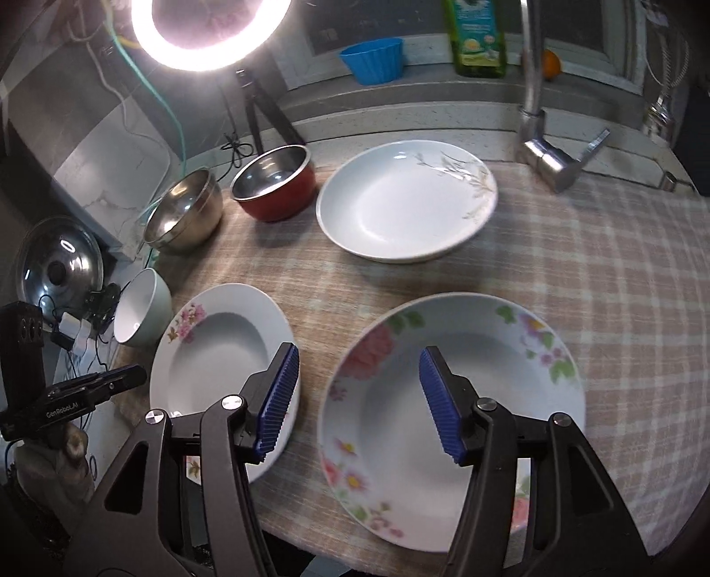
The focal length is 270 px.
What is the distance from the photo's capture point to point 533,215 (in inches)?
8.97

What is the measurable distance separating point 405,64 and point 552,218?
406mm

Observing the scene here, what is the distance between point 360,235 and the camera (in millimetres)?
270

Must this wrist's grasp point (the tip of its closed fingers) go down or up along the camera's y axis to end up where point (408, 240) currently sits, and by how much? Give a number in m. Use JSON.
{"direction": "up", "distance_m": 0.075}

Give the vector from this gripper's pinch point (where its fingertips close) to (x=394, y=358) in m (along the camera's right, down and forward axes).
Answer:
(0.026, 0.019, 0.059)

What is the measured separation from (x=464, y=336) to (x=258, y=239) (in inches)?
10.35

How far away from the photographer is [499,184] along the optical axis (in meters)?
0.259

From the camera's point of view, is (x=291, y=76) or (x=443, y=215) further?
(x=291, y=76)

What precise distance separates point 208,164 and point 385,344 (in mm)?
666

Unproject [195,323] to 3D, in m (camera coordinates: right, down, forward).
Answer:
(-0.177, 0.047, 0.260)

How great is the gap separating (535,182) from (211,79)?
0.591 meters

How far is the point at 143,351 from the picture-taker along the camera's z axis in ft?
0.983

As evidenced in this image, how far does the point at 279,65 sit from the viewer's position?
44.3cm

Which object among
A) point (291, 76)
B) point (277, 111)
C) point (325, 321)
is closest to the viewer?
point (325, 321)

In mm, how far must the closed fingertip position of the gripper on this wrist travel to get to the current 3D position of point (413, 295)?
109

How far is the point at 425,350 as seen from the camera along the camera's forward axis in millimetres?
110

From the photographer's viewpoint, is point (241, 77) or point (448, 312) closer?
point (448, 312)

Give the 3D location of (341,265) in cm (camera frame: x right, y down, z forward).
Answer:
(-1.4, -1.4, 26.2)

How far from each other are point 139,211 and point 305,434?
2.225ft

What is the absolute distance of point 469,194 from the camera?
0.835 ft

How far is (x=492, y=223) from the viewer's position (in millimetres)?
237

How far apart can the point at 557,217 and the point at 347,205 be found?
227 millimetres

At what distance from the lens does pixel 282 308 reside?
26.1 centimetres

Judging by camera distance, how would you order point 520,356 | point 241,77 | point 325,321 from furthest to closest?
point 241,77 → point 325,321 → point 520,356

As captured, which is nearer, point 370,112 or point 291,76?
point 370,112

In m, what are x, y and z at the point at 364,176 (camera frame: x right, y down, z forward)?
(0.010, -0.123, 0.307)

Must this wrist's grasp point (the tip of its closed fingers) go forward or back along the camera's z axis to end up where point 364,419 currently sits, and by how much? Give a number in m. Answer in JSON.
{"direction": "forward", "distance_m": 0.046}
